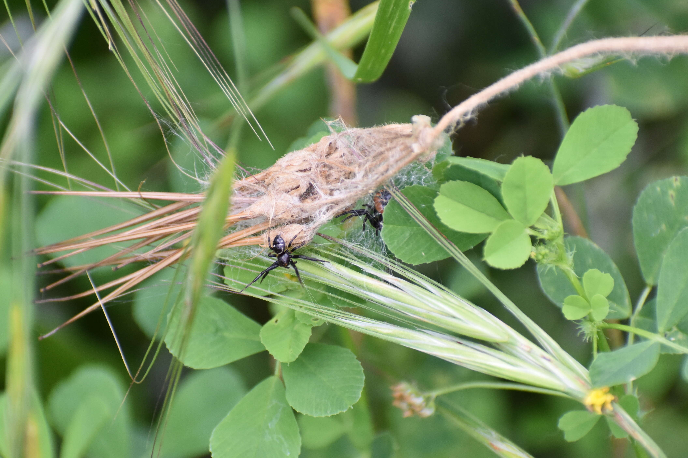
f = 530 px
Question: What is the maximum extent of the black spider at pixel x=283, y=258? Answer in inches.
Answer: 0.5 inches.

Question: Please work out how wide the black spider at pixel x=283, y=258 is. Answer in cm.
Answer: 0.9 centimeters.

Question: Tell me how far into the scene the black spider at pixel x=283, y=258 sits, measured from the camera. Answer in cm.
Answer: 9.2 centimeters.

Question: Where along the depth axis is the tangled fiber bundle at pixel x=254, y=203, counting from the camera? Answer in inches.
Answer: 3.6 inches.

